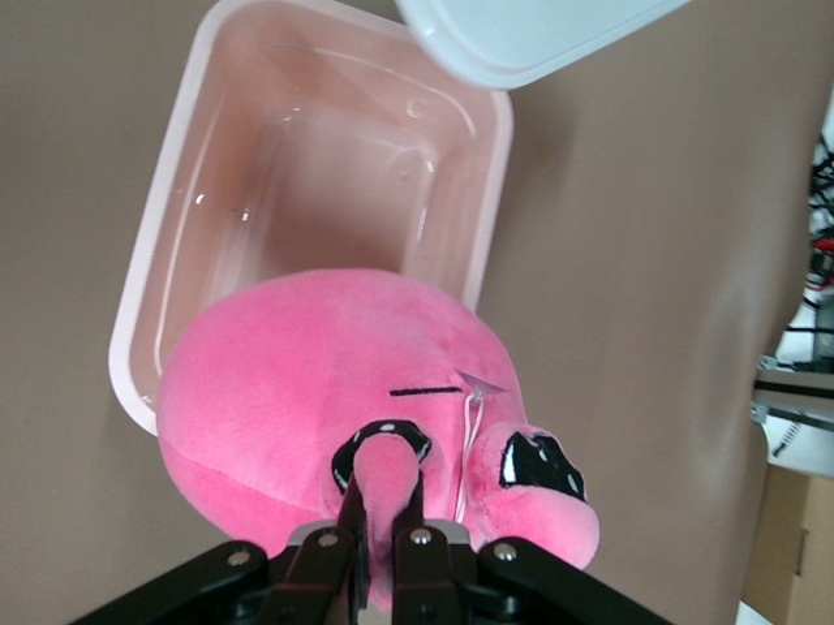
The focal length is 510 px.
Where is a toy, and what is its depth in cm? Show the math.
Pixel: (319, 376)
Endpoints: (168, 470), (522, 405)
Apparent span = sqrt((522 - 168)^2 + (470 - 405)^2) = 360 px
Physical span: about 13.3 cm
Depth = focal length * physical span / apparent span = 510 * 13.3 / 360 = 18.8 cm
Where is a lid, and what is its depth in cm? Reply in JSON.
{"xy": [497, 44], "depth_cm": 26.8}
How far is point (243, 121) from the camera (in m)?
0.450
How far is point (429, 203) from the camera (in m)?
0.519
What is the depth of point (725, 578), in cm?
57.6
